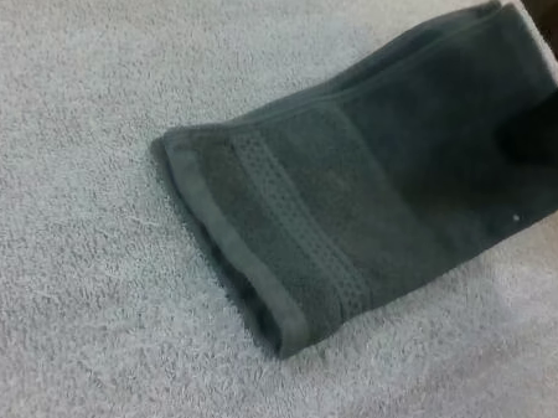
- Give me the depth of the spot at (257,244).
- Roughly 0.369 m.
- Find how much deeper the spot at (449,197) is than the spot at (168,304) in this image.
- Roughly 0.098 m.
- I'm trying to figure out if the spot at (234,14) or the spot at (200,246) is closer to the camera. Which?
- The spot at (200,246).
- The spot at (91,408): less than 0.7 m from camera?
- Yes.
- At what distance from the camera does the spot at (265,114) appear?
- Roughly 0.414 m.
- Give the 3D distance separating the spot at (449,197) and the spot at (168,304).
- Roughly 0.190 m.
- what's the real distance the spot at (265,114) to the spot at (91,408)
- Roughly 0.182 m.
